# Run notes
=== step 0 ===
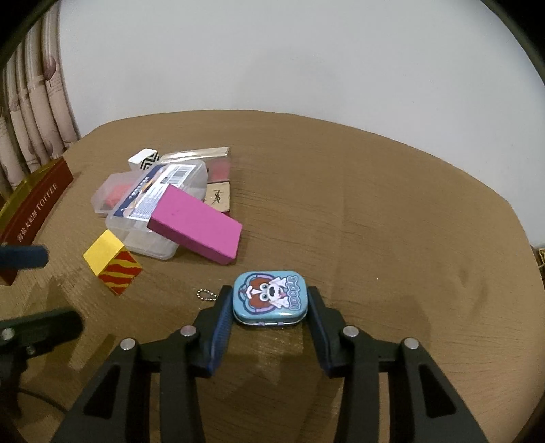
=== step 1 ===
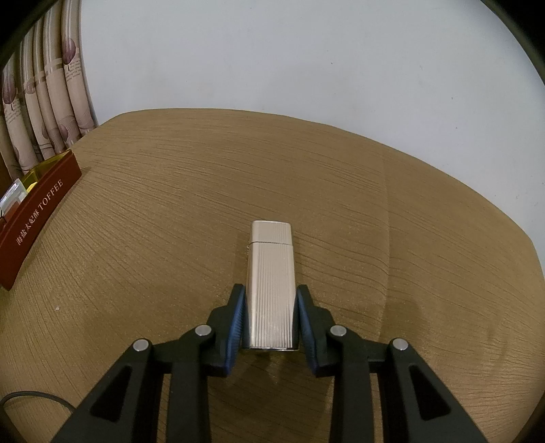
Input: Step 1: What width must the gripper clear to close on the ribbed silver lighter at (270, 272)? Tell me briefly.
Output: The ribbed silver lighter at (270, 272) has a width of 27mm.
